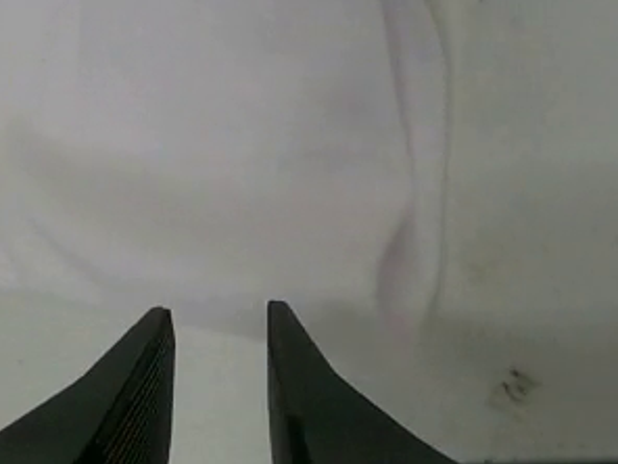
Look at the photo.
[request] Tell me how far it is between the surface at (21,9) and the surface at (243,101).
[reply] 0.092 m
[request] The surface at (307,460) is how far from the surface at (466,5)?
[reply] 0.113 m
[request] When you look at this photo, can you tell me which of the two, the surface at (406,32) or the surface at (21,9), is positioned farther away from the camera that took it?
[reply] The surface at (21,9)
